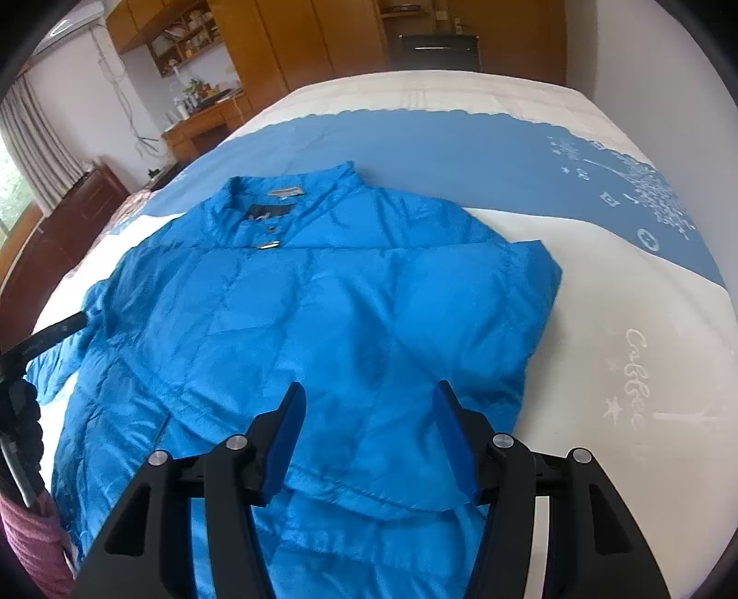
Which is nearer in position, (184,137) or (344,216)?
(344,216)

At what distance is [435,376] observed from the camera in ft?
0.449

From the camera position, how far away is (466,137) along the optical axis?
313 millimetres

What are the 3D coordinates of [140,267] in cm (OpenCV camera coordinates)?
(-25.8, -4.8, 23.9)

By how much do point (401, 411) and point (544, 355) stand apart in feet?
0.320

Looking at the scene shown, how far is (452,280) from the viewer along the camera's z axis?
0.492 feet

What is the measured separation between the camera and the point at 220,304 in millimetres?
191

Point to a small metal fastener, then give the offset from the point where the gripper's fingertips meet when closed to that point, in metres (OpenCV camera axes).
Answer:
(270, 245), offset (-0.089, -0.094, 0.107)

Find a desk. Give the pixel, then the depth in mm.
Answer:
(203, 124), 1774 mm

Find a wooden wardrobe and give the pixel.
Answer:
[299,41]

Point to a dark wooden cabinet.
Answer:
[69, 220]

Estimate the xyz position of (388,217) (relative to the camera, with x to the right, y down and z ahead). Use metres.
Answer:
(0.015, -0.074, 0.217)

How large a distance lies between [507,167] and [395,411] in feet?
0.941

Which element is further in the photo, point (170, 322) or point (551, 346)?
point (170, 322)

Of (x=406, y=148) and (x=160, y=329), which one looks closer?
(x=160, y=329)

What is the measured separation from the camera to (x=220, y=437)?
142 millimetres

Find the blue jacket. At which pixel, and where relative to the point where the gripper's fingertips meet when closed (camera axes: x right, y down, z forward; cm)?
[323,322], offset (-2.8, -2.9, 3.5)

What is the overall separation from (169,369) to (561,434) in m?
0.264

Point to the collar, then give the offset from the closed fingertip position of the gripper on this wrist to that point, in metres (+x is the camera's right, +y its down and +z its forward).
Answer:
(286,193), offset (-0.093, -0.167, 0.157)

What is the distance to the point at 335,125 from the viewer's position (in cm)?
40.9

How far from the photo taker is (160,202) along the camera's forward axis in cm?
41.9

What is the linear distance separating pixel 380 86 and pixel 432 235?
0.619 meters

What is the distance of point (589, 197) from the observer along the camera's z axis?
219 millimetres
